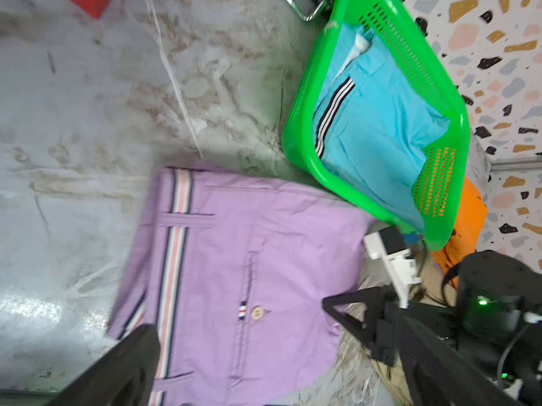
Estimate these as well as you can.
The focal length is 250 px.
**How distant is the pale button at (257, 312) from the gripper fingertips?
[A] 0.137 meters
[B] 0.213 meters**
B

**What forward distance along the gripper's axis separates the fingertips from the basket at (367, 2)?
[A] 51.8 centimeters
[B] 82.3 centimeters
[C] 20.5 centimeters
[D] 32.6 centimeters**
D

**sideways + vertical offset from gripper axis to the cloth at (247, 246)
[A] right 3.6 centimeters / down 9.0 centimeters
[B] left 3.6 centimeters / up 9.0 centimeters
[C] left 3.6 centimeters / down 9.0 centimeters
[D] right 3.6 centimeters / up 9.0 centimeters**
C

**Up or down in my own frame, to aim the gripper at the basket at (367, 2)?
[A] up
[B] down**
A

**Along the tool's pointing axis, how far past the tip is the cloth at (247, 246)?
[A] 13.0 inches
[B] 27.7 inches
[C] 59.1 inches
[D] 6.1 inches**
D

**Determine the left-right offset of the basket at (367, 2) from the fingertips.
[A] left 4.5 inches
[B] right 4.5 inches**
B

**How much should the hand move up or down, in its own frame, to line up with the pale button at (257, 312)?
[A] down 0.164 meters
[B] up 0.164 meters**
A

